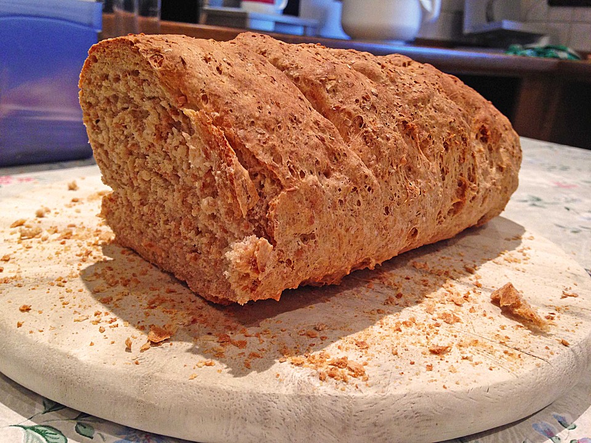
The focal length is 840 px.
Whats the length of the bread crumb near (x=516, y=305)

About 2.6 centimeters

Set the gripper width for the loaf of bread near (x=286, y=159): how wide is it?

About 10.2 centimeters

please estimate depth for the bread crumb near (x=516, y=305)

About 34.2 centimeters

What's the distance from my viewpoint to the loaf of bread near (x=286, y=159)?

About 31.4 centimeters

